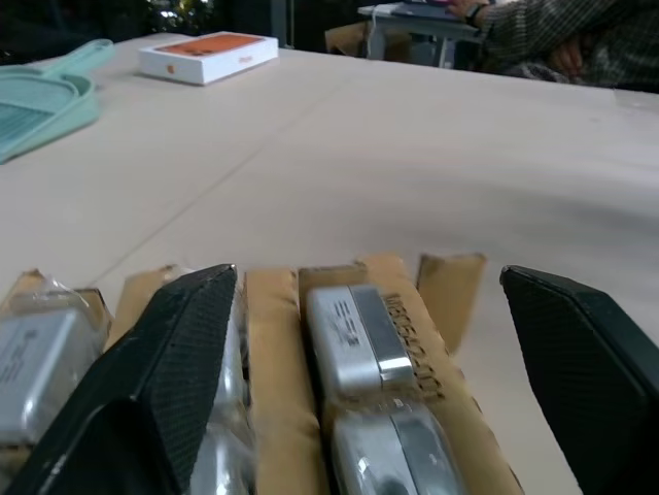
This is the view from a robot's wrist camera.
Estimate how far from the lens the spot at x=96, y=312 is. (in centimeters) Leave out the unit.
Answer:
14
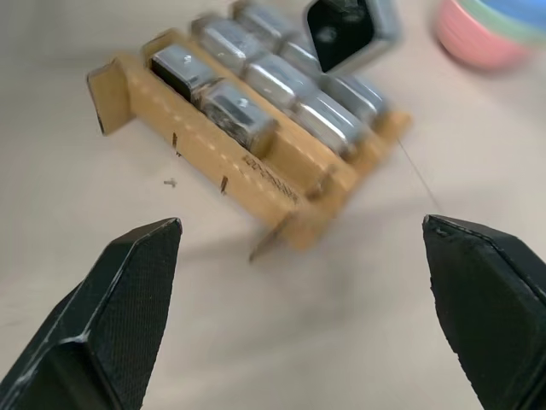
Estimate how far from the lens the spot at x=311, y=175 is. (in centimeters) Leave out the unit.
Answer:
23
